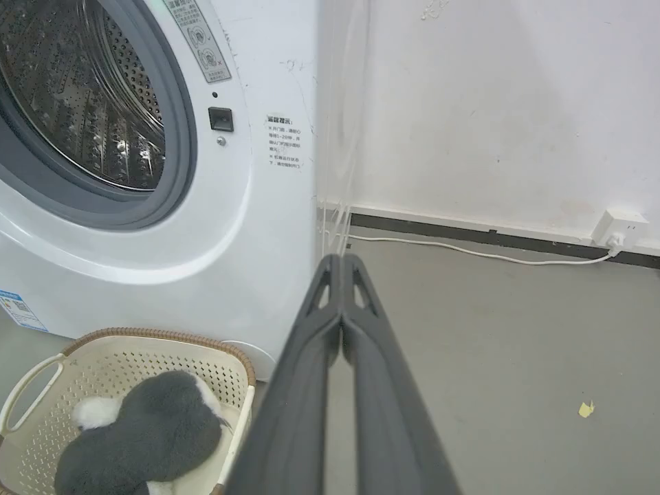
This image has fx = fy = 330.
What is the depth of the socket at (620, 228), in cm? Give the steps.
True size ≈ 11.3 cm
Endpoints: (597, 225), (644, 233)
Apparent size = √((644 − 597)² + (233 − 225)²) = 48 px
Depth = focal length × true size ÷ apparent size = 330 × 11.3 ÷ 48 = 77.7 cm
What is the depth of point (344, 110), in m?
0.448
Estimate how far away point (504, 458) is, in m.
0.532
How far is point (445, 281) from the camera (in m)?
0.833
